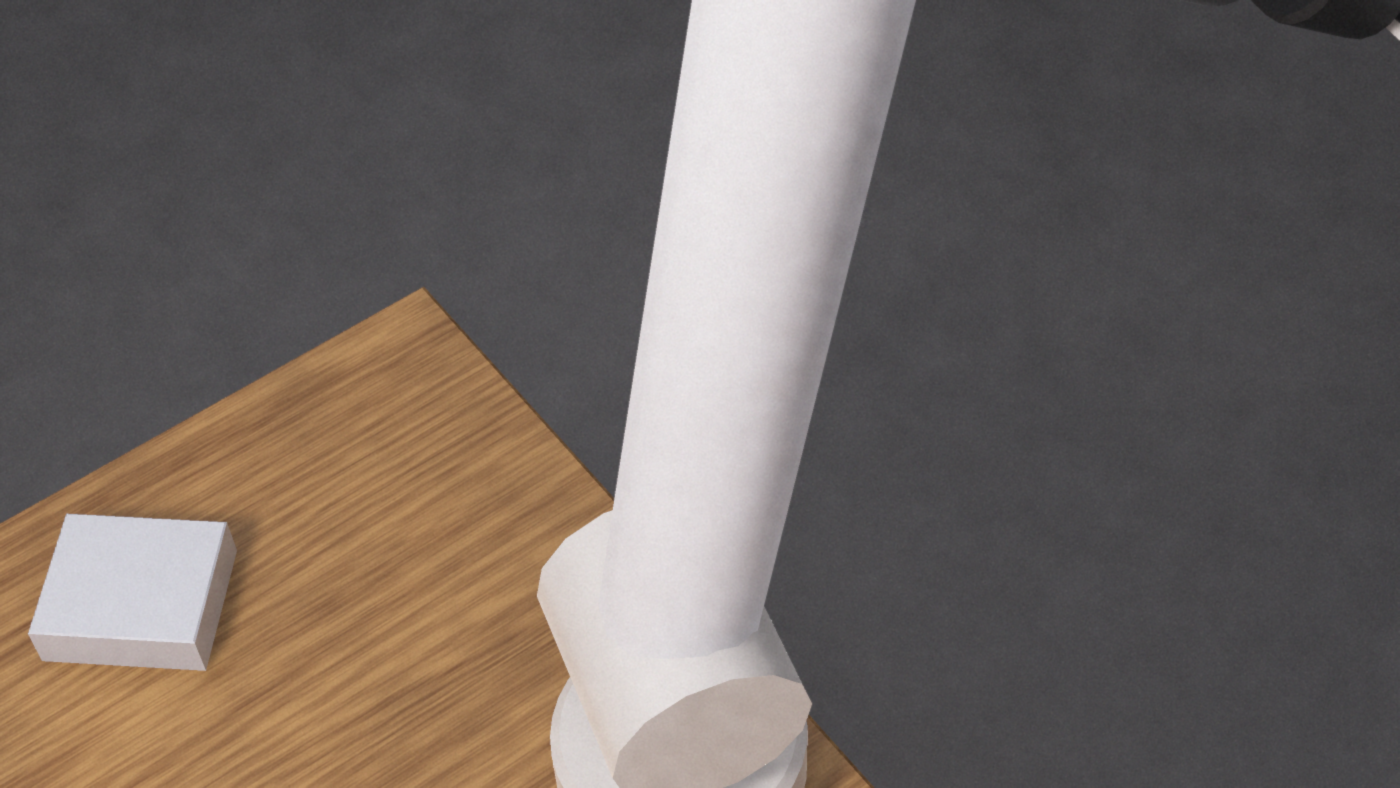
At what distance from the camera does the spot at column 1387, row 381 appear, in cm? Tell me briefly. 188 cm or so.
How far apart are the spot at column 1387, row 381 and the box at column 134, row 592 in real space, point to point, in cm? Answer in a sentence. It's about 126 cm.
Identify the one closer to the camera: the spot at column 313, row 230 or the box at column 134, row 592. Answer in a sentence. I'd say the box at column 134, row 592.
Report the depth value at the spot at column 624, row 422. Answer in cm. Tell me briefly. Approximately 188 cm.
Say which is more distant from the camera: the spot at column 683, row 409 or the spot at column 1156, row 447. Answer in a sentence. That's the spot at column 1156, row 447.
Give me the direct distance from the spot at column 686, row 702 to the spot at column 313, row 230. Answer in cm. Tell me briefly. 133 cm
